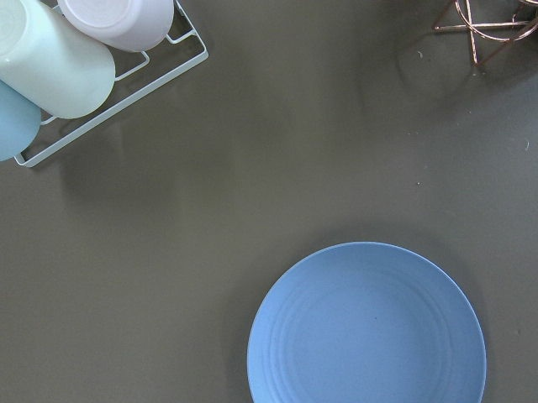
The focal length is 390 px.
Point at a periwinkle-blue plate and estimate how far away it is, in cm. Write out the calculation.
Location: (365, 323)
Endpoints: (254, 322), (478, 322)
Size in pixels = 478 - 254 = 224 px
Actual size ≈ 21.7 cm
Distance = focal length × actual size / size in pixels = 390 × 21.7 / 224 = 37.8 cm
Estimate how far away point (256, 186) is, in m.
0.41
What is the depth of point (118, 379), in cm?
39.7
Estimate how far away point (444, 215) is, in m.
0.40
